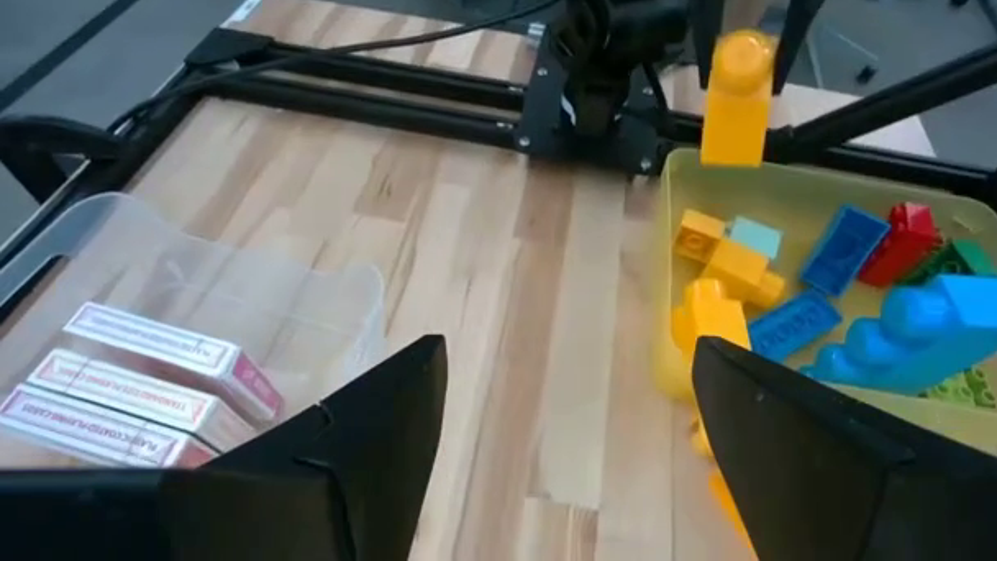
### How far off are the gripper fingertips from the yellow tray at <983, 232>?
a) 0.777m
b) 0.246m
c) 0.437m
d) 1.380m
c)

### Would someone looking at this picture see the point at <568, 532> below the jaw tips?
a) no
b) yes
b)

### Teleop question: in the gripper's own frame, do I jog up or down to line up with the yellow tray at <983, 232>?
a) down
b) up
a)

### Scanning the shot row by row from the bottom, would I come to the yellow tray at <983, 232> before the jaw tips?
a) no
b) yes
a)

